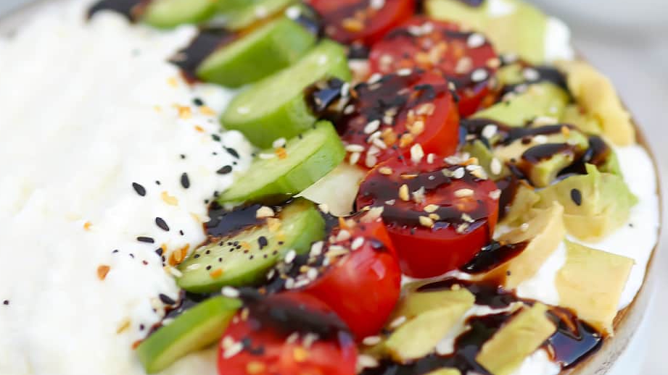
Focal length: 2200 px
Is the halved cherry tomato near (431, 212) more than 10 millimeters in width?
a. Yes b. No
a
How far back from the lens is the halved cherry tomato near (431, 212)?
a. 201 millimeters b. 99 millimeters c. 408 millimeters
c
